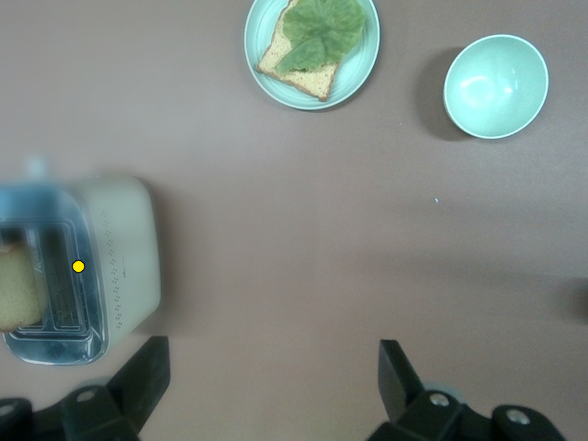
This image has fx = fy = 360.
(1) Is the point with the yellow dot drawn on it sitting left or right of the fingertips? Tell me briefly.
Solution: From what I can see, left.
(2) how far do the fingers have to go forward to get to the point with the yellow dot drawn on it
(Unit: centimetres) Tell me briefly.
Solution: Roughly 28.4 centimeters ahead of the tips.
